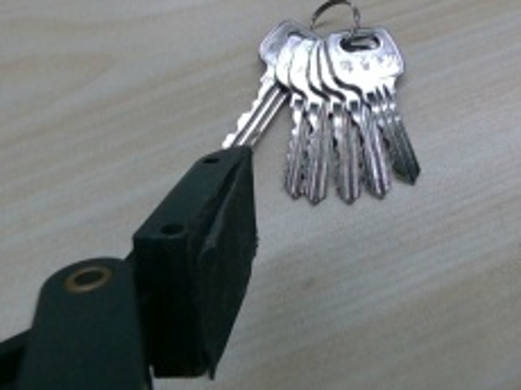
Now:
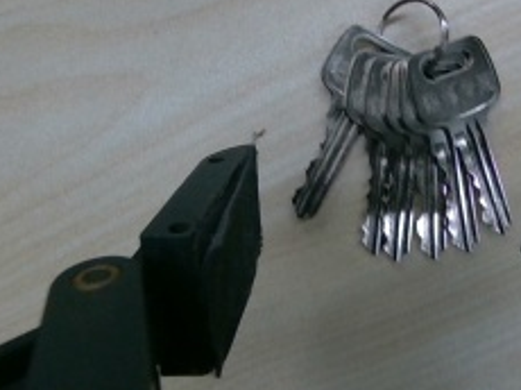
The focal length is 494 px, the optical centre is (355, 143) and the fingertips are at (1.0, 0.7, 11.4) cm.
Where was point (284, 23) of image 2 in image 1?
[231, 19]
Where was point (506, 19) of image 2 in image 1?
[409, 27]
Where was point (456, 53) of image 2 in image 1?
[368, 37]
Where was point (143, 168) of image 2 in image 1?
[98, 122]
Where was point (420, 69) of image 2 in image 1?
[337, 43]
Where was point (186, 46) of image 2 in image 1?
[150, 36]
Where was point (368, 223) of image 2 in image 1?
[291, 171]
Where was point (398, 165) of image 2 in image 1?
[319, 121]
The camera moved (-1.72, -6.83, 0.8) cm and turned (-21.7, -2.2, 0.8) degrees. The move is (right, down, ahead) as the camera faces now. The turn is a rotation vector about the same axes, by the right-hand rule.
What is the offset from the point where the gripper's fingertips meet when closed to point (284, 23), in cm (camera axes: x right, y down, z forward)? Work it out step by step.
Same point in image 1: (231, 19)
Lens distortion: small
Corrected for the turn = (231, 19) rotated by (21.7, 2.2, -0.8) degrees = (226, -208)
Disparity in y = -208 − 23 = -231 px
Pixels from centre = -208 − 143 = -351 px
Depth = (focal length × move down − pixels from centre × move ahead) ÷ disparity = (494 × (-6.83) − (-351) × 0.8) ÷ (-231) = (-3374.02 − (-280.8)) ÷ (-231) = -3093.22 ÷ (-231) = 13.4 cm
Right of the camera = (x − centre x) × depth ÷ focal length = (284 − 355) × 13.4 ÷ 494 = -1.9 cm
Down from the camera = (y − centre y) × depth ÷ focal length = (23 − 143) × 13.4 ÷ 494 = -3.3 cm
Offset = (right, down, depth) − fingertips = (-1.9, -3.3, 13.4) − (1.0, 0.7, 11.4) = (-2.9, -4.0, 2.0) cm
Between the fingers? no
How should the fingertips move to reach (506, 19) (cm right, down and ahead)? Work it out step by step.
Same point in image 1: (409, 27)
Lens distortion: small
Corrected for the turn = (409, 27) rotated by (21.7, 2.2, -0.8) degrees = (437, -204)
Disparity in y = -204 − 19 = -223 px
Pixels from centre = -204 − 143 = -347 px
Depth = (focal length × move down − pixels from centre × move ahead) ÷ disparity = (494 × (-6.83) − (-347) × 0.8) ÷ (-223) = (-3374.02 − (-277.6)) ÷ (-223) = -3096.42 ÷ (-223) = 13.9 cm
Right of the camera = (x − centre x) × depth ÷ focal length = (506 − 355) × 13.9 ÷ 494 = 4.2 cm
Down from the camera = (y − centre y) × depth ÷ focal length = (19 − 143) × 13.9 ÷ 494 = -3.5 cm
Offset = (right, down, depth) − fingertips = (4.2, -3.5, 13.9) − (1.0, 0.7, 11.4) = (3.2, -4.2, 2.5) cm
Between the fingers? no
